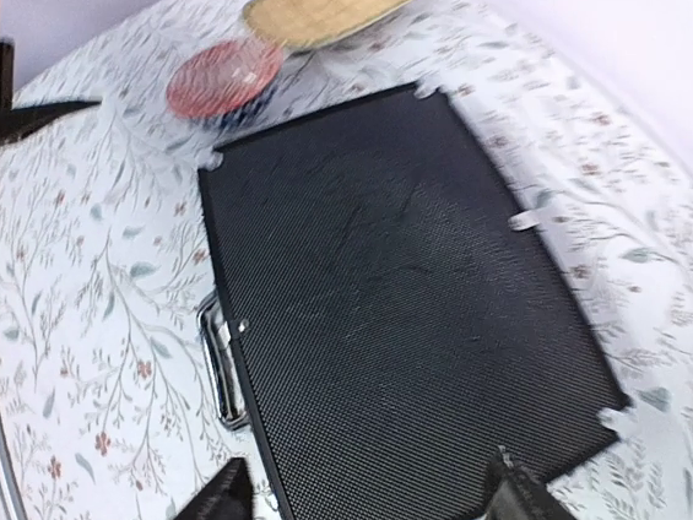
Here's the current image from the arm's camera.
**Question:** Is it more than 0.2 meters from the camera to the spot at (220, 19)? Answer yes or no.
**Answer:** Yes.

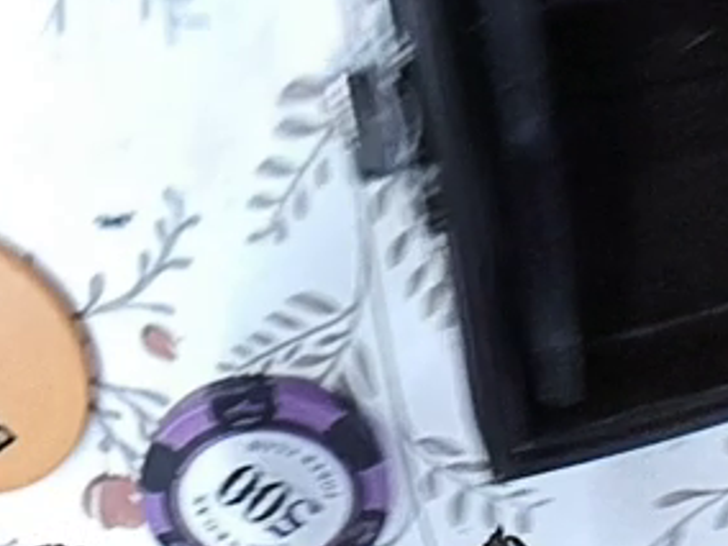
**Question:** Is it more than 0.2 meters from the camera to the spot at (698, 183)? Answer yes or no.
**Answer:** No.

